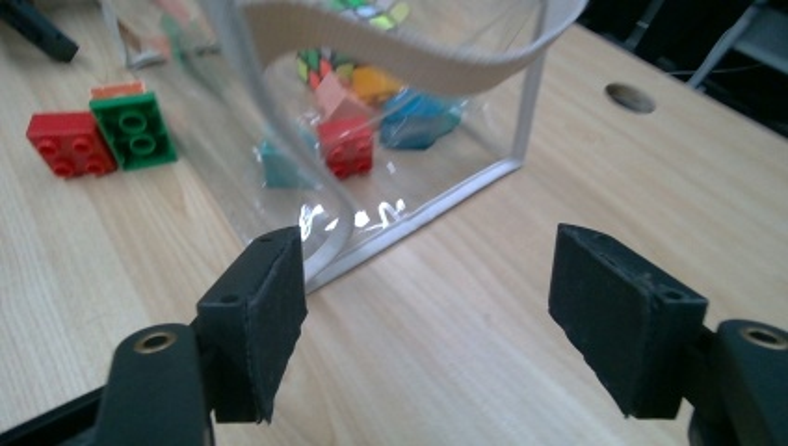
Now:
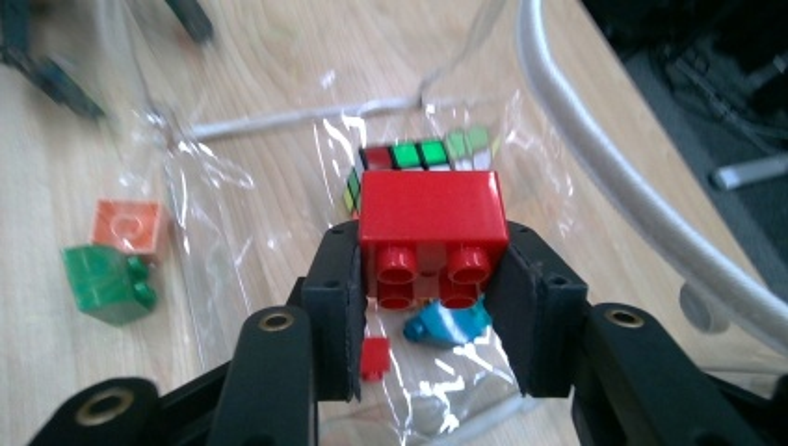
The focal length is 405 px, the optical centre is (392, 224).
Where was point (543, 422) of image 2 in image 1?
[531, 185]
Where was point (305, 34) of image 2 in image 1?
out of view
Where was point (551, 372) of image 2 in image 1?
on the gripper
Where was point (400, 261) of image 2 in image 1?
moved
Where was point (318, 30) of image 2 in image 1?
out of view
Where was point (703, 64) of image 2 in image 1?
hidden
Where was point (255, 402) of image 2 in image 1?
on the gripper
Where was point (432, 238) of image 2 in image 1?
moved
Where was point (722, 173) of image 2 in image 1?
hidden
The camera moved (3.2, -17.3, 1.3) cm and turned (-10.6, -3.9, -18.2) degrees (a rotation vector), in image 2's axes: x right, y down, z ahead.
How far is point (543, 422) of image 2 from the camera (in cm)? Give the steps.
Same point in image 1: (531, 185)
Lens distortion: small
Without the rotation = (531, 185) rotated by (10.6, 3.9, 18.2) degrees = (584, 159)
Disparity in y = 159 − 422 = -263 px
Pixels from centre = 159 − 224 = -65 px
Depth = (focal length × move down − pixels from centre × move ahead) / disparity = (405 × (-17.3) − (-65) × 1.3) / (-263) = (-7006.5 − (-84.5)) / (-263) = -6922 / (-263) = 26.3 cm
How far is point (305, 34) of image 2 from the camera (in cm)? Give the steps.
Same point in image 1: out of view, so can't triangulate
Depth by eye ≈ 33.7 cm
